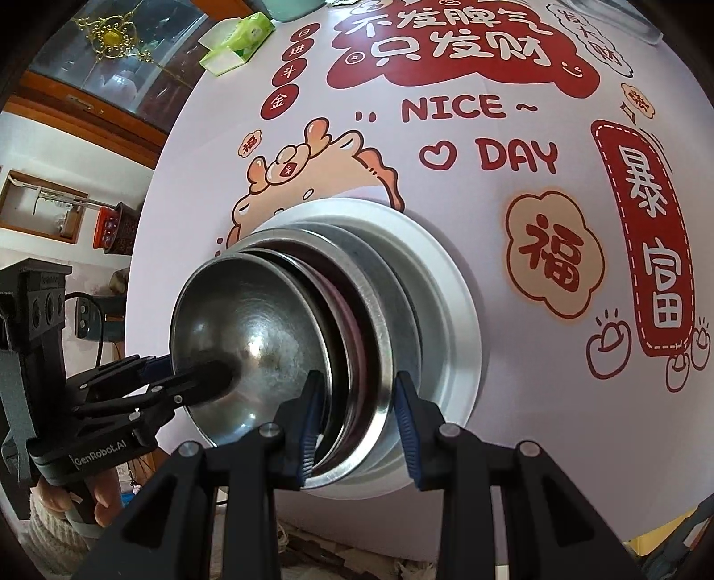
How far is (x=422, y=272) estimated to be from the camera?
0.164 metres

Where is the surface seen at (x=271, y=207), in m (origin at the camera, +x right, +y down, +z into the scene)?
(-0.081, -0.093, 0.234)

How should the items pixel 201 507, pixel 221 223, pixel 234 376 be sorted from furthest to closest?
pixel 221 223
pixel 234 376
pixel 201 507

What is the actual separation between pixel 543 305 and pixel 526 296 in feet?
0.047

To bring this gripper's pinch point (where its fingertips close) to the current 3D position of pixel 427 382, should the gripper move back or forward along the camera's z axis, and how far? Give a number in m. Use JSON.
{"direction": "forward", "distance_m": 0.029}

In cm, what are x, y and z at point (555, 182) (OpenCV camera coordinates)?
(14.8, -9.4, 14.8)

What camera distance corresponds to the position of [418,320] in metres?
0.161

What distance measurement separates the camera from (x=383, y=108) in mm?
202

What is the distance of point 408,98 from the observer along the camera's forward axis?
0.195 metres

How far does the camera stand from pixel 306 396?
96 millimetres

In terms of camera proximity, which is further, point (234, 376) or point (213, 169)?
point (213, 169)

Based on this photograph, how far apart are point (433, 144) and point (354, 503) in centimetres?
29.8

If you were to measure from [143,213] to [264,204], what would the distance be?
0.324 metres

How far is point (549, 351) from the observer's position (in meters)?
0.146

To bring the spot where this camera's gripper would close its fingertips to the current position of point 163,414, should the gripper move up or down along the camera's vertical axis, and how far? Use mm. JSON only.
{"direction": "down", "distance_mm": 20}

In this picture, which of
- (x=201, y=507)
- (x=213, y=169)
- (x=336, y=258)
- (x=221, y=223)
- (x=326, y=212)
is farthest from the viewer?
(x=213, y=169)

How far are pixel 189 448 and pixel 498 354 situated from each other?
17.2cm

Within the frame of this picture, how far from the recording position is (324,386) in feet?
0.359

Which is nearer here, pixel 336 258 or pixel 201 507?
pixel 201 507

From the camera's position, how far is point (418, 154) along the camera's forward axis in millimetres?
188

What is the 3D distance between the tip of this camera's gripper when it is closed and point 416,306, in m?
0.061

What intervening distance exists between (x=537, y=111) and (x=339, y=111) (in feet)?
0.620

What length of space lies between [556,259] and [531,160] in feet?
0.264

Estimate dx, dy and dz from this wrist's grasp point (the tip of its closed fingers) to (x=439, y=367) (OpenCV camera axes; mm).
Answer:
(48, 0, 28)

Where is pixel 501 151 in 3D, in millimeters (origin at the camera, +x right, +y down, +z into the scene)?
(111, -121, 164)

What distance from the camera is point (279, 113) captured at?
0.818 ft
